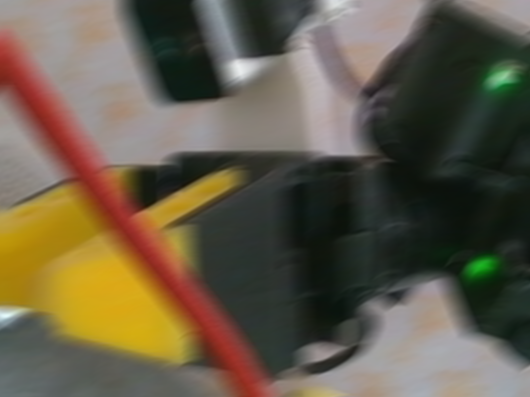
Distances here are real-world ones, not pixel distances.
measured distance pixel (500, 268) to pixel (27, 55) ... 26.5in
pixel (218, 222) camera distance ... 6.7in
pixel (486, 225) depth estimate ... 10.9in
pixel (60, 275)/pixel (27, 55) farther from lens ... pixel (27, 55)
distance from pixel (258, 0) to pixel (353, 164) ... 2.4in
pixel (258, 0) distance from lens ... 8.3in
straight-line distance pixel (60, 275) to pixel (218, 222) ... 1.6in
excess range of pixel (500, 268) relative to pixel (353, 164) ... 2.5in
